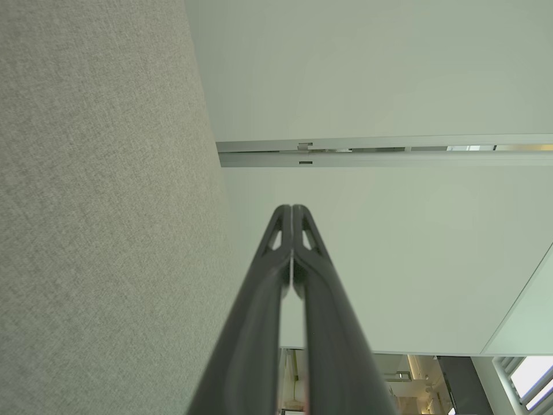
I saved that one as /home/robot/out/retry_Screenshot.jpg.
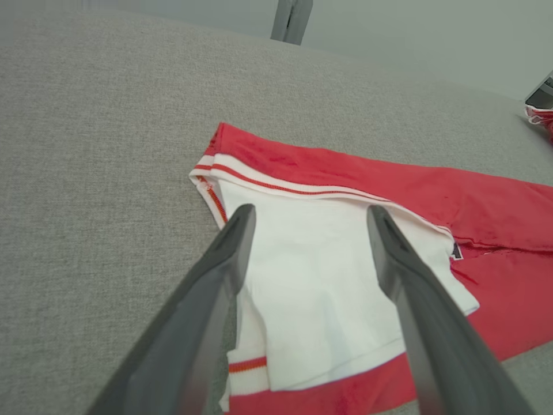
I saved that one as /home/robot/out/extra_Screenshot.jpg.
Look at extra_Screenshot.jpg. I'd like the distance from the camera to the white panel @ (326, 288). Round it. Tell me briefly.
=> Around 15 cm.
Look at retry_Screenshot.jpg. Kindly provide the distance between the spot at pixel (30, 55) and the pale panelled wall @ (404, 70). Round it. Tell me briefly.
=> Approximately 64 cm.
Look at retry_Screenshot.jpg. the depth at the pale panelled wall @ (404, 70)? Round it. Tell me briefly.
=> Its depth is about 58 cm.
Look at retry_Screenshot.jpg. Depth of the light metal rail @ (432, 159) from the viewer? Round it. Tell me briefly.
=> That's 67 cm.
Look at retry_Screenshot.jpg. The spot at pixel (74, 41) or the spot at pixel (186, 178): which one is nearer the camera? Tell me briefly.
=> The spot at pixel (74, 41).
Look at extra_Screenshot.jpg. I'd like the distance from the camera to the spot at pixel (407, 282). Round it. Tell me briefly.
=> Approximately 7 cm.
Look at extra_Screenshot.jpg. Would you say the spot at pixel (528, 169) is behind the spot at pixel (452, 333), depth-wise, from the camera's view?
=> yep
